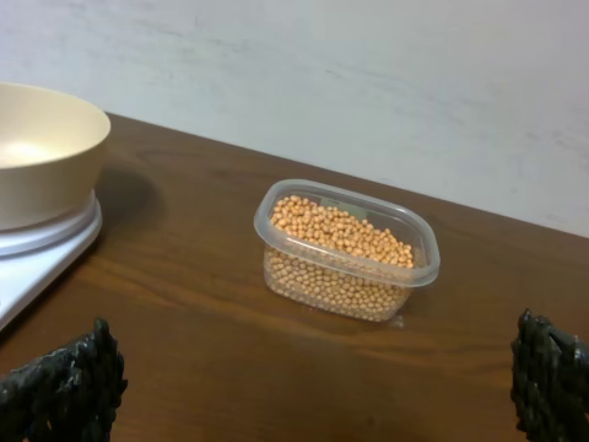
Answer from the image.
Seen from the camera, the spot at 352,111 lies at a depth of 0.57 m.
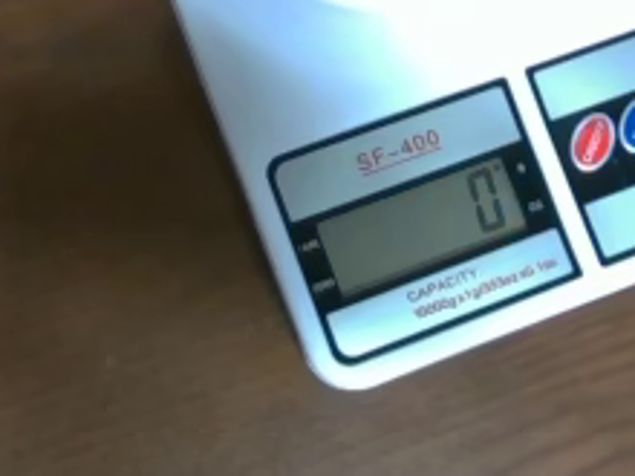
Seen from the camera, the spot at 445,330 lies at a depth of 0.24 m.
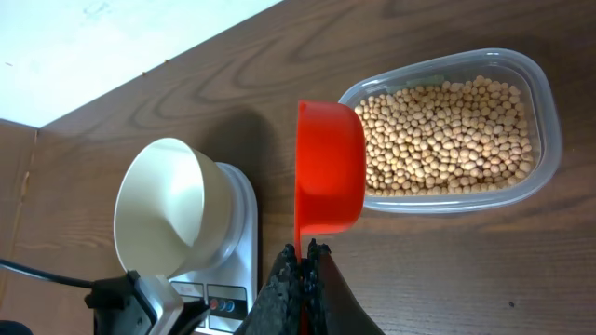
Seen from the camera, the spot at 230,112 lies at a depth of 0.46 m.
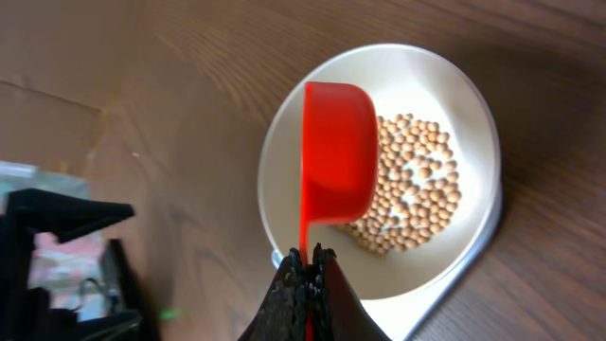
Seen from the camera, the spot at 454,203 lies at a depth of 0.21 m.
